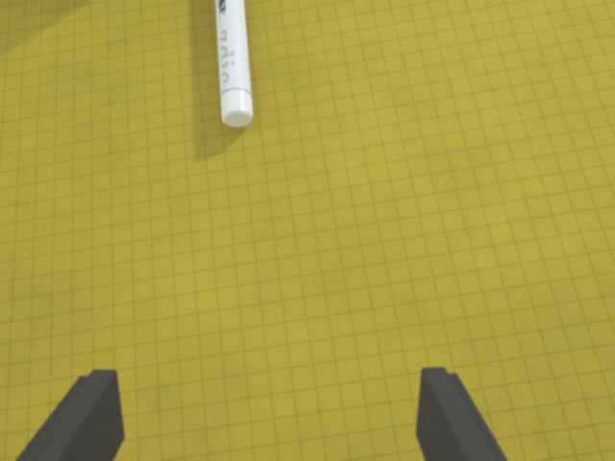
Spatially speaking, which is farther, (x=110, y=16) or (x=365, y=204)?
(x=110, y=16)

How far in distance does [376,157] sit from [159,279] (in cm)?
10.8

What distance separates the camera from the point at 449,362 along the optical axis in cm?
17.8

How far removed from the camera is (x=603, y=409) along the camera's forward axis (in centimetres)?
16.9

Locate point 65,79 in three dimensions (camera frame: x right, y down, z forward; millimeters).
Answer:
(-120, -75, 229)

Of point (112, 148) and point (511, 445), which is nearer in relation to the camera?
point (511, 445)

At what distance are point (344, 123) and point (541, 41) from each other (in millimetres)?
100

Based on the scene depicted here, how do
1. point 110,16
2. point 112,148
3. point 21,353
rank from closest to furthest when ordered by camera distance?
point 21,353, point 112,148, point 110,16

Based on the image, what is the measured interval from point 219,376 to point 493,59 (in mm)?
185

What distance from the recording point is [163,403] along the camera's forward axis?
182 millimetres

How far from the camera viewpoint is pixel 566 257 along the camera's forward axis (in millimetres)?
186

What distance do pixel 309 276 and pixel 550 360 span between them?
0.319ft

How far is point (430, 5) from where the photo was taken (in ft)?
0.738

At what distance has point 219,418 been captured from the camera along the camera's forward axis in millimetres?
179

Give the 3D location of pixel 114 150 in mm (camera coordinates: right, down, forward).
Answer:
(-90, -37, 216)

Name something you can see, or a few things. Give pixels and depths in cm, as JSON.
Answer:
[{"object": "marker", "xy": [233, 62], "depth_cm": 20.8}]

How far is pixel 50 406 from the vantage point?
185 mm

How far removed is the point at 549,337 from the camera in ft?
0.583
